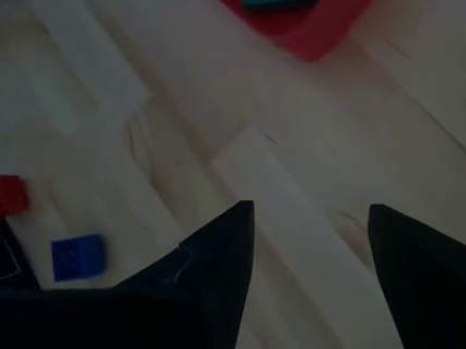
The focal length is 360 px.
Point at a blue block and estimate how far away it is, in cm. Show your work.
Pixel: (78, 252)
Edge pixels: (76, 237), (81, 278)
Size in the image = √((81 - 76)² + (278 - 237)²) = 41 px
True size ≈ 3.4 cm
Distance from the camera = focal length · true size / size in the image = 360 · 3.4 / 41 = 29.9 cm
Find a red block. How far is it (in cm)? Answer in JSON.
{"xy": [0, 192], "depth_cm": 30.6}
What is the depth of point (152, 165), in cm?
28.4
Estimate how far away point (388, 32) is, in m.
0.230
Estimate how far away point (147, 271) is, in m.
0.064
